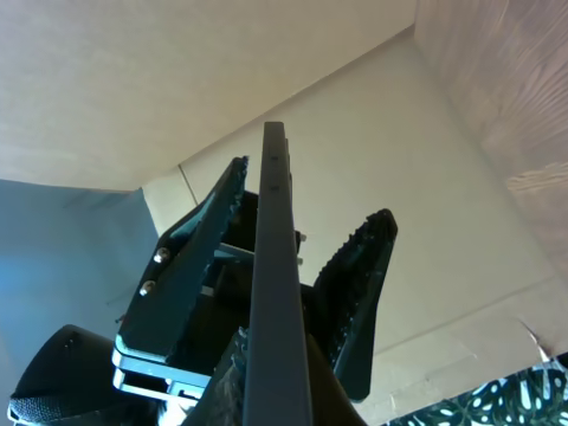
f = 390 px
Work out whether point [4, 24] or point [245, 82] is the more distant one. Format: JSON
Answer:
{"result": "point [245, 82]"}
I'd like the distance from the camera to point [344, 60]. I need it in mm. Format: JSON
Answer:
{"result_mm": 836}
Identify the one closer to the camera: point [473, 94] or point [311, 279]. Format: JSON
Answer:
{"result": "point [473, 94]"}
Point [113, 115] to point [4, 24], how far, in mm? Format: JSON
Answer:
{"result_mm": 242}
